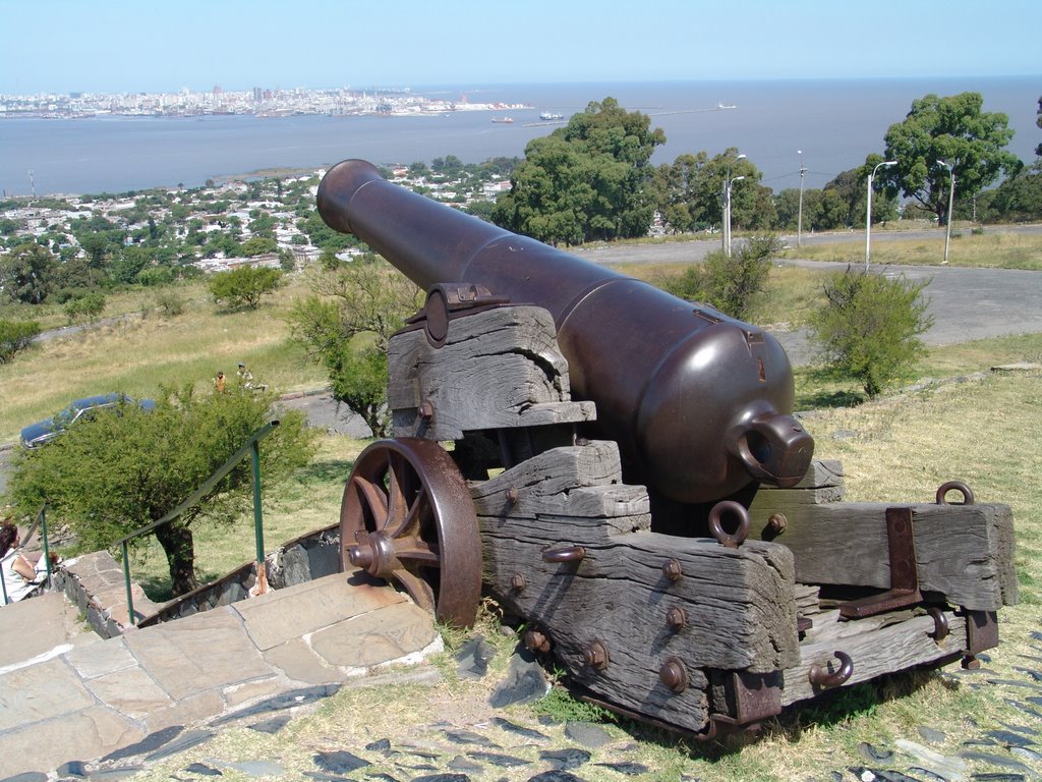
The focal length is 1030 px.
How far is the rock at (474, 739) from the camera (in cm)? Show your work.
Endpoints: (445, 737), (494, 742)
Actual span ≈ 15.1 cm
Apparent span = √((494 − 445)² + (742 − 737)²) = 49 px
Depth = focal length × actual span / apparent span = 1030 × 15.1 / 49 = 317.4 cm
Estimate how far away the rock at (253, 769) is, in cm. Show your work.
Endpoints: (228, 769), (285, 769)
Actual span ≈ 16.2 cm
Apparent span = 285 − 228 = 57 px
Depth = focal length × actual span / apparent span = 1030 × 16.2 / 57 = 292.7 cm
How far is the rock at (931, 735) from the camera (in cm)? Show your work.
Endpoints: (917, 730), (945, 738)
Actual span ≈ 9.4 cm
Apparent span = √((945 − 917)² + (738 − 730)²) = 29 px
Depth = focal length × actual span / apparent span = 1030 × 9.4 / 29 = 333.9 cm
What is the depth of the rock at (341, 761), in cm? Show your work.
Endpoints: (316, 766), (368, 761)
Actual span ≈ 15.3 cm
Apparent span = √((368 − 316)² + (766 − 761)²) = 52 px
Depth = focal length × actual span / apparent span = 1030 × 15.3 / 52 = 303.1 cm
